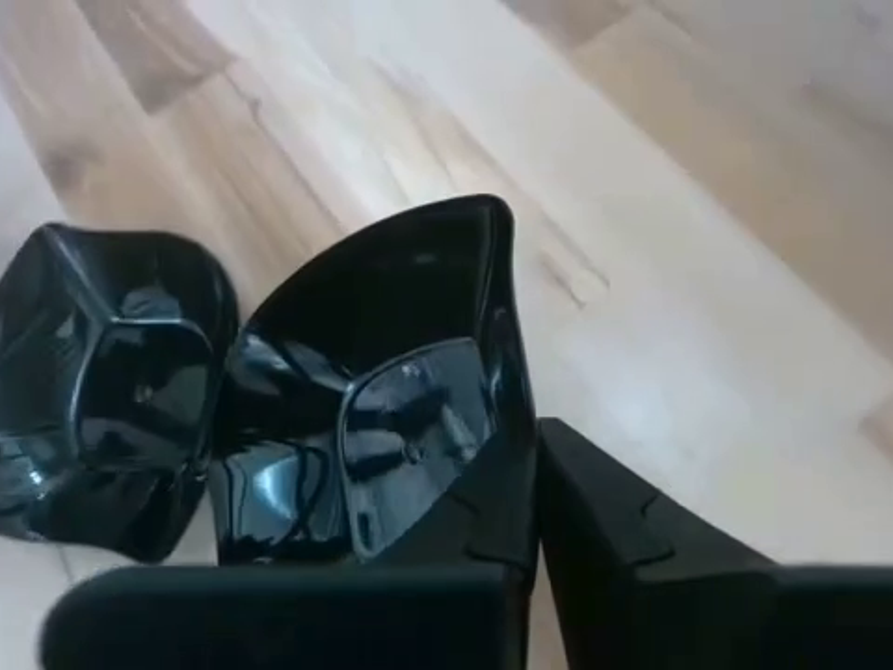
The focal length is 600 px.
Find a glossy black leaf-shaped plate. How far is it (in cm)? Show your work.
Pixel: (97, 347)
Opposite edges: (59, 540), (122, 234)
Size in pixels = sqrt((122 - 59)^2 + (540 - 234)^2) = 312 px
Actual size ≈ 9.0 cm
Depth = focal length * actual size / size in pixels = 600 * 9.0 / 312 = 17.3 cm
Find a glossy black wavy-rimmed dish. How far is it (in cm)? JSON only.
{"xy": [374, 406], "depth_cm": 13.2}
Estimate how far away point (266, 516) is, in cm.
13.9
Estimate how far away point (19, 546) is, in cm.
17.4
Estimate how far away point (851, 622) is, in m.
0.04
